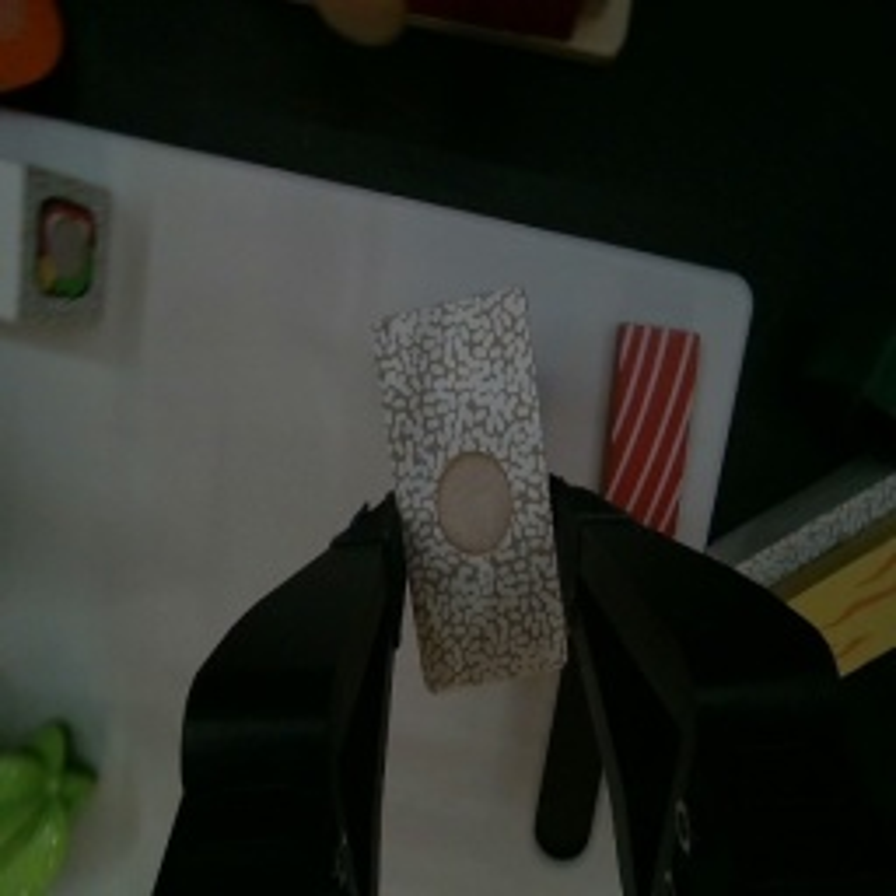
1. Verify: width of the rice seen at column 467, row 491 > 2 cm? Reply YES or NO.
YES
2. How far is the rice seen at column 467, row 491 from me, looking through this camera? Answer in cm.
12.6 cm
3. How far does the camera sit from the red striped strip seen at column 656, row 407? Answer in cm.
18.9 cm
